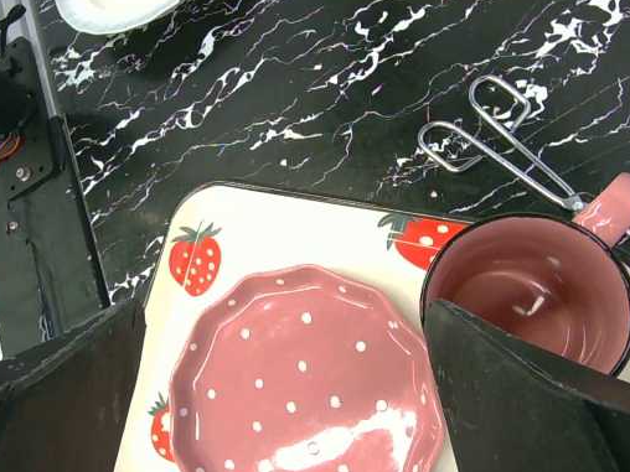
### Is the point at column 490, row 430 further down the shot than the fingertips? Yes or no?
yes

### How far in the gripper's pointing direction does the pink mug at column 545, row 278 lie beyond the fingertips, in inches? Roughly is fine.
4 inches

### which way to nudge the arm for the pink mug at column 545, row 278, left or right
right

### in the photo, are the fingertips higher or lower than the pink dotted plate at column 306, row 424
higher

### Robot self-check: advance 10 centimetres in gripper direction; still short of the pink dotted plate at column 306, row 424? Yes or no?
no

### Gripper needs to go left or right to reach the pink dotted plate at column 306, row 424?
right

